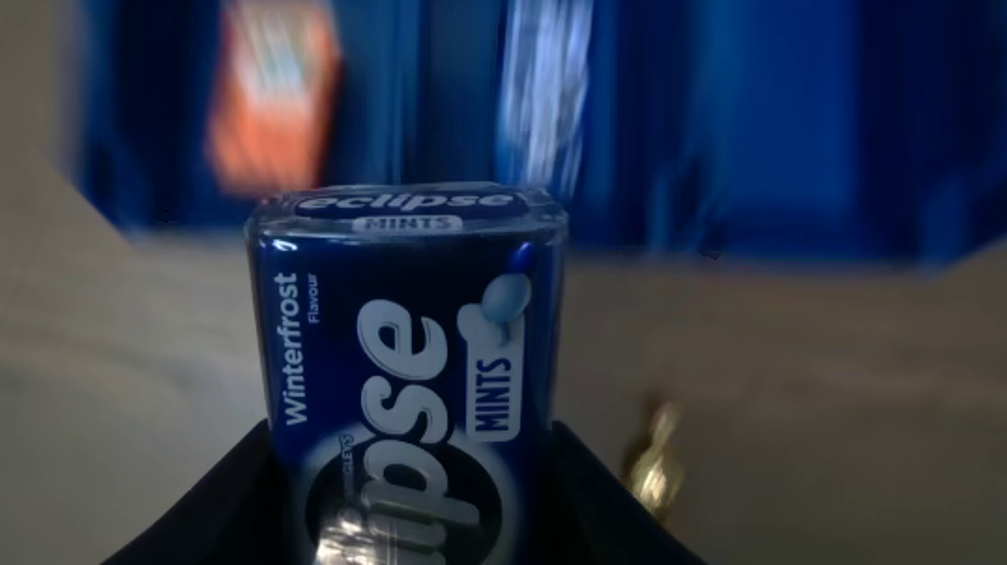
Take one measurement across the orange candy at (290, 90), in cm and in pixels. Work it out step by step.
Actual span ≈ 4.1 cm
Endpoints: (216, 82), (333, 95)
Span in the image = √((333 - 216)² + (95 - 82)²) = 118 px
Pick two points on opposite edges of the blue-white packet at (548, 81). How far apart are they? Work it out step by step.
Actual span ≈ 3.5 cm
Endpoints: (500, 77), (588, 85)
Span in the image = √((588 - 500)² + (85 - 77)²) = 88 px
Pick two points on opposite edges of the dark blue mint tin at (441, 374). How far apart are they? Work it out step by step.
Actual span ≈ 3.6 cm
Endpoints: (266, 374), (553, 374)
Span in the image = 553 - 266 = 287 px
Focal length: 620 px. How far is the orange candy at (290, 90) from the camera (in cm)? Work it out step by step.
Depth = focal length × actual span / span in the image = 620 × 4.1 / 118 = 21.5 cm
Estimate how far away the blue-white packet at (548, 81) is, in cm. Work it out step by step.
Depth = focal length × actual span / span in the image = 620 × 3.5 / 88 = 24.7 cm
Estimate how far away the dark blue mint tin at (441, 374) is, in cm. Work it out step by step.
Depth = focal length × actual span / span in the image = 620 × 3.6 / 287 = 7.8 cm
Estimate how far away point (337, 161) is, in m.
0.240
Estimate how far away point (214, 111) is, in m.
0.230
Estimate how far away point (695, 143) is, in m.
0.243
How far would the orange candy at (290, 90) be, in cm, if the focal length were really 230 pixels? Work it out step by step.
Depth = focal length × actual span / span in the image = 230 × 4.1 / 118 = 8.0 cm
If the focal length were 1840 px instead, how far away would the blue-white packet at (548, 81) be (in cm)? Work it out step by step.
Depth = focal length × actual span / span in the image = 1840 × 3.5 / 88 = 73.2 cm
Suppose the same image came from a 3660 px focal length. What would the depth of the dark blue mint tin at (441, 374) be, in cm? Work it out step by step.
Depth = focal length × actual span / span in the image = 3660 × 3.6 / 287 = 45.9 cm
